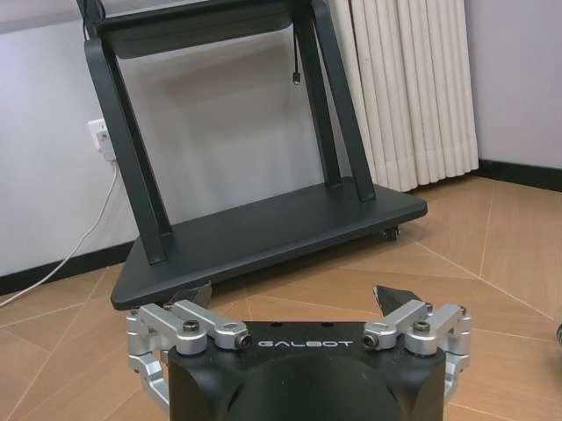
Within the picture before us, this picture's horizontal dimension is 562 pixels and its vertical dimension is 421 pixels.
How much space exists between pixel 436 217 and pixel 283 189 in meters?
0.47

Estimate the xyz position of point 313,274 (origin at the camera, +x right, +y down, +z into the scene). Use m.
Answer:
(0.080, 0.132, 0.734)

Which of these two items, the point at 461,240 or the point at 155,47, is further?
the point at 155,47

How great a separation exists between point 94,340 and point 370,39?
38.51 inches

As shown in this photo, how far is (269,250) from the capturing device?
700 millimetres

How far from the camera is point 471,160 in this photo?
1069 millimetres

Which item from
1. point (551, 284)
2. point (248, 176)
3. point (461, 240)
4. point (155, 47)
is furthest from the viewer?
point (248, 176)

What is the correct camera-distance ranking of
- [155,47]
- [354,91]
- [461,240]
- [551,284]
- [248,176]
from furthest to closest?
1. [248,176]
2. [354,91]
3. [155,47]
4. [461,240]
5. [551,284]

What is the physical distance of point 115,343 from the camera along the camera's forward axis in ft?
2.14

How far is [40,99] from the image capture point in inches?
36.64

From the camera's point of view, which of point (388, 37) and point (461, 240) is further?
point (388, 37)

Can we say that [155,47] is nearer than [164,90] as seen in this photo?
Yes

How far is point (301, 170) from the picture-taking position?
112.4 cm

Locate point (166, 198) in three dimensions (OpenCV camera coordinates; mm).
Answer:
(-340, -46, 1058)

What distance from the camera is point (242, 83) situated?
40.34 inches

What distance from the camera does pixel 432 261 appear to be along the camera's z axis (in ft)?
2.23

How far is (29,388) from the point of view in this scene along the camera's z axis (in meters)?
0.58

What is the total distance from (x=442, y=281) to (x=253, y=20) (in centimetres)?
72.5

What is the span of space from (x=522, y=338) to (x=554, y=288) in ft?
0.47

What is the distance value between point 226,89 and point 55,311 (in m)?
0.75

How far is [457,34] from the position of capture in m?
0.96

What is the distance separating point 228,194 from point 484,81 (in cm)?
83.5

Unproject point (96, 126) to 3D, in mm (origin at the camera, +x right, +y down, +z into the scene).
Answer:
(-512, -247, 969)
